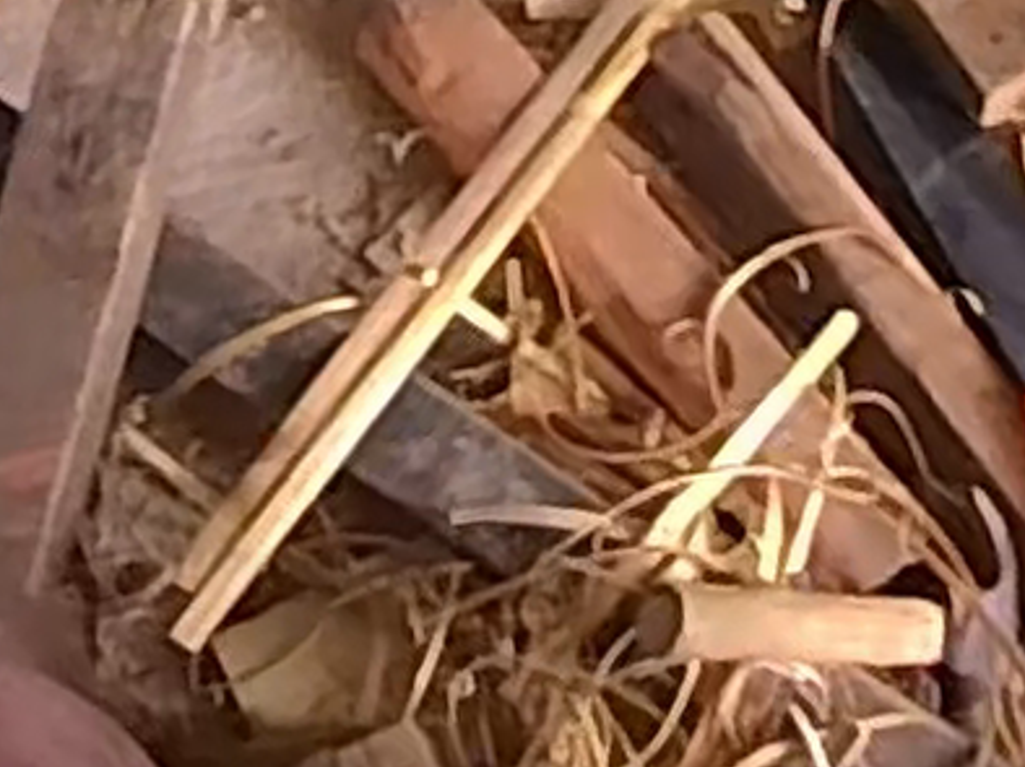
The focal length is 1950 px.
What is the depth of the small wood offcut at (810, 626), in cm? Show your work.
Endpoints: (637, 621), (945, 638)
Real span ≈ 12.5 cm
Apparent span = √((945 − 637)² + (638 − 621)²) = 308 px
Distance from the camera = focal length × real span ÷ apparent span = 1950 × 12.5 ÷ 308 = 79.1 cm
